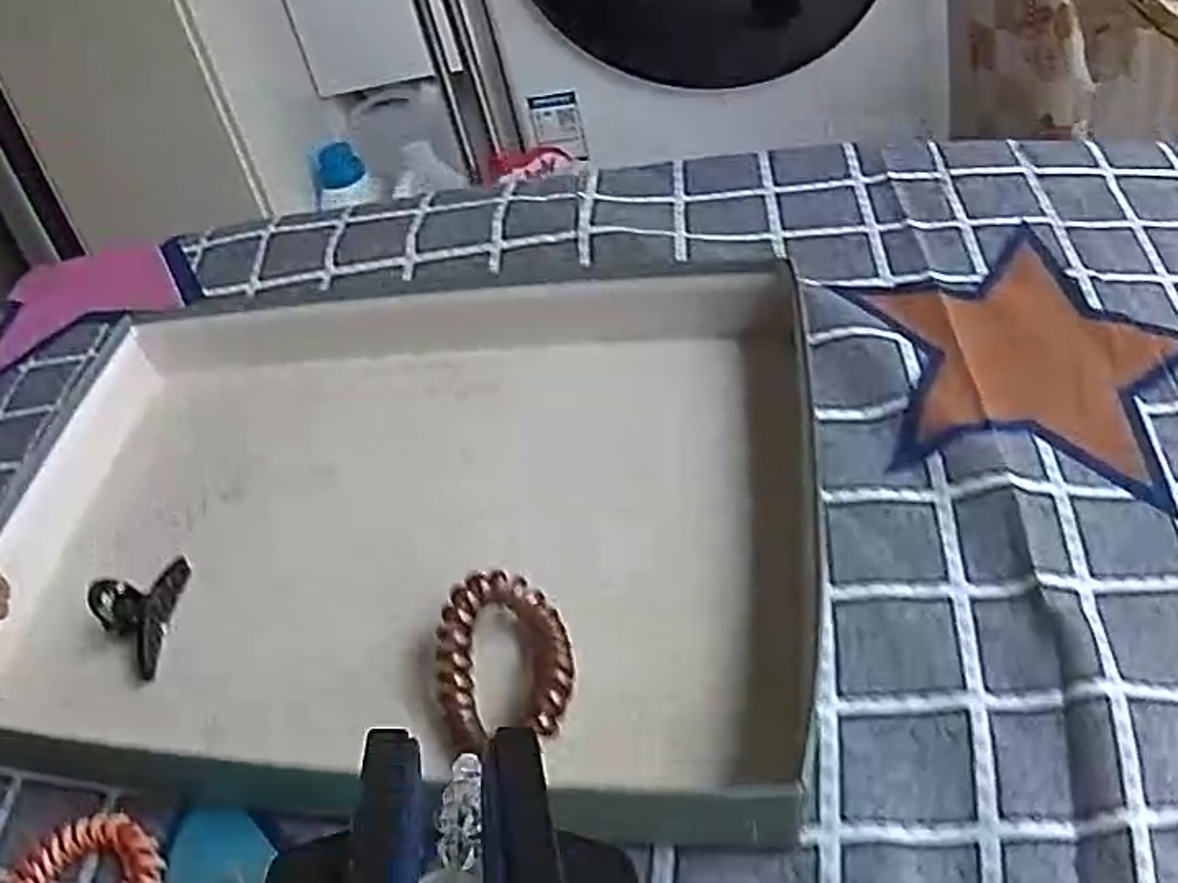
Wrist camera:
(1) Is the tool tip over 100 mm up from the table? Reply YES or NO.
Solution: YES.
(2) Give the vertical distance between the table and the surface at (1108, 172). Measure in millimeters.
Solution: 0
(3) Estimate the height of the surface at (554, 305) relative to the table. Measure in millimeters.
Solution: 20
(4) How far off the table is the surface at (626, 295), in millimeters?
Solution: 21
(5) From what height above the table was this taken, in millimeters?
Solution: 246
